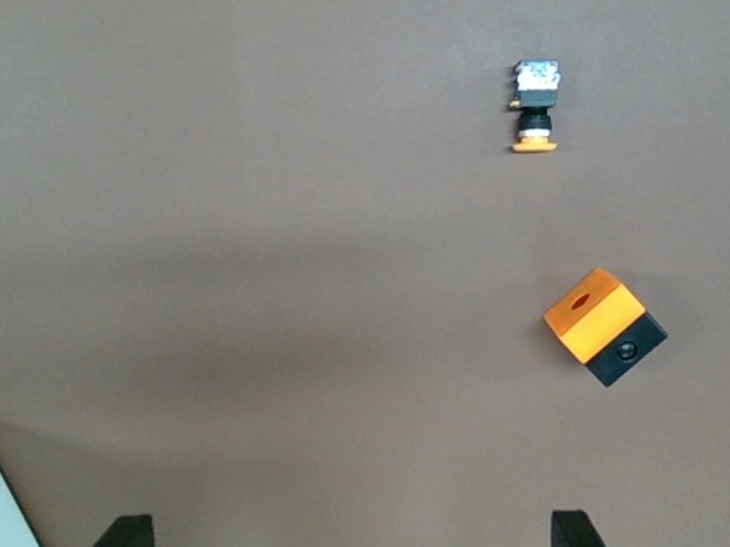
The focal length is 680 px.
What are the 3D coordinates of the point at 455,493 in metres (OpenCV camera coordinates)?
(0.095, 0.230, 0.697)

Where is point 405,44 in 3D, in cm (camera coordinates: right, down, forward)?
(3.6, -20.6, 60.6)

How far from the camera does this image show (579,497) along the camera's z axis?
69.0 centimetres

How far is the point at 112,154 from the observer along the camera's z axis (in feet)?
2.105

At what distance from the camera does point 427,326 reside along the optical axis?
0.660 m

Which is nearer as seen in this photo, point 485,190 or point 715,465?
point 485,190

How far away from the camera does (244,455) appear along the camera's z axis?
27.56 inches

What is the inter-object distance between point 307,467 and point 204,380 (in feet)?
0.455

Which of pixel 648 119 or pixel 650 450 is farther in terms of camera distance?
pixel 650 450

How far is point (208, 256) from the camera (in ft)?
2.156

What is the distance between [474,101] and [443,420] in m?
0.314

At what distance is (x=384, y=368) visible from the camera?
0.671 meters

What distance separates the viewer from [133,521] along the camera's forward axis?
0.157 meters

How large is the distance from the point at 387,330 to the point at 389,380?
0.053 metres

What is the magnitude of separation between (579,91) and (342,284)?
28.4cm

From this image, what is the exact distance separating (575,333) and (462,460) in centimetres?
19.9

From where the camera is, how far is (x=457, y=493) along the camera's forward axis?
2.285 ft

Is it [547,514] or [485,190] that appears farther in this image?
[547,514]

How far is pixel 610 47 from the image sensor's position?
23.45 inches

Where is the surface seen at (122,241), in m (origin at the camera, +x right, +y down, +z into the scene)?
(-0.232, -0.031, 0.658)

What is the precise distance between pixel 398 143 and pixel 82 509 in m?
0.505
